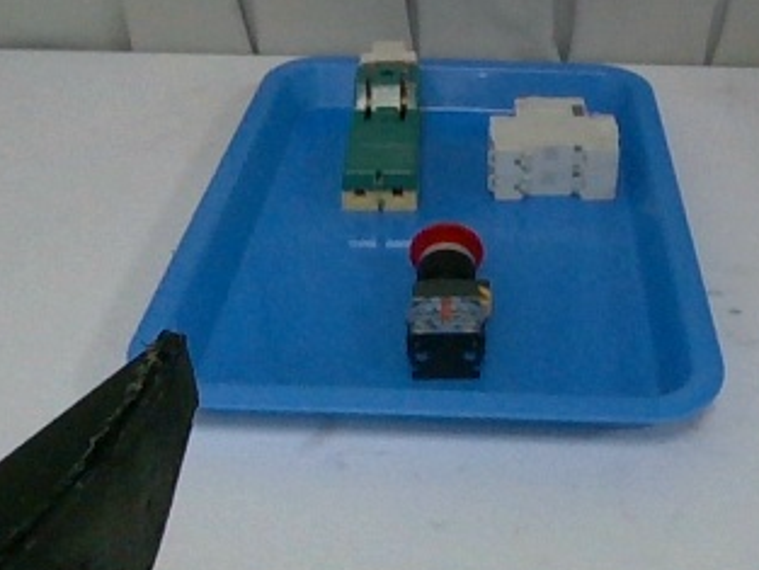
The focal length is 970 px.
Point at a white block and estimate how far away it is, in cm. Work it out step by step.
Pixel: (551, 151)
Edges: (488, 149), (619, 149)
Span in pixels = 619 - 488 = 131 px
Physical span ≈ 7.9 cm
Depth = focal length × physical span / span in pixels = 970 × 7.9 / 131 = 58.5 cm
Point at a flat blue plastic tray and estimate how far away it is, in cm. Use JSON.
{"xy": [430, 406], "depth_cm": 41.2}
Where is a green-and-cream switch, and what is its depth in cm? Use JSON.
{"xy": [384, 161], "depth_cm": 57.2}
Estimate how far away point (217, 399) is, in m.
0.413
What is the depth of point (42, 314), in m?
0.494
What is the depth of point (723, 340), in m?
0.488
